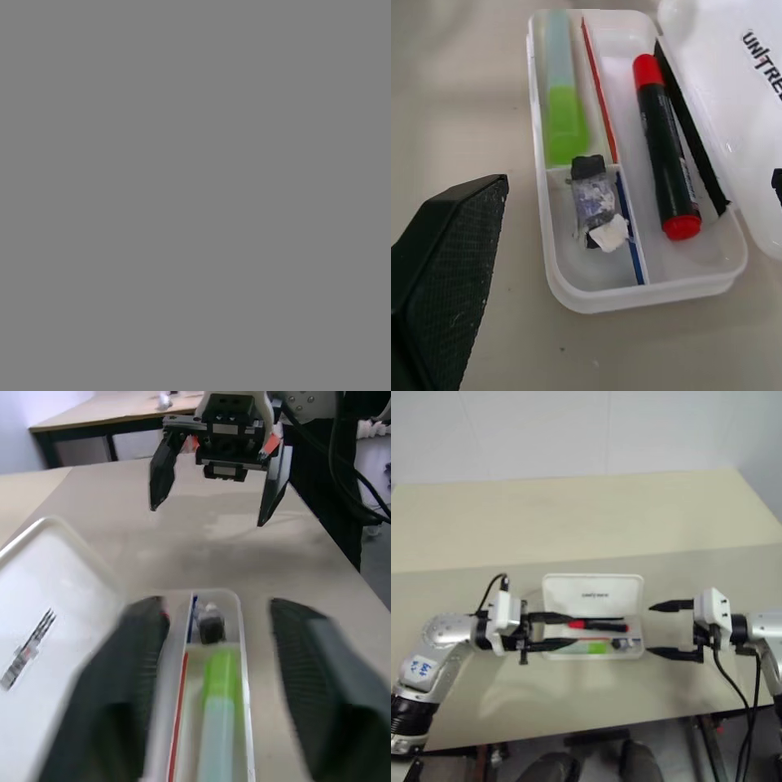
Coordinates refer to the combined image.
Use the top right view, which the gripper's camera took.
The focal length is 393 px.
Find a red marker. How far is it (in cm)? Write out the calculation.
Location: (662, 147)
Edge pixels: (649, 150), (680, 144)
Apparent size = √((680 - 649)² + (150 - 144)²) = 32 px
Real size ≈ 1.6 cm
Depth = focal length · real size / apparent size = 393 · 1.6 / 32 = 19.7 cm
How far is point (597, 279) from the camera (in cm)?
17.0
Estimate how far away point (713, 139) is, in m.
0.20
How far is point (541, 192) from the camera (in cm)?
17.3
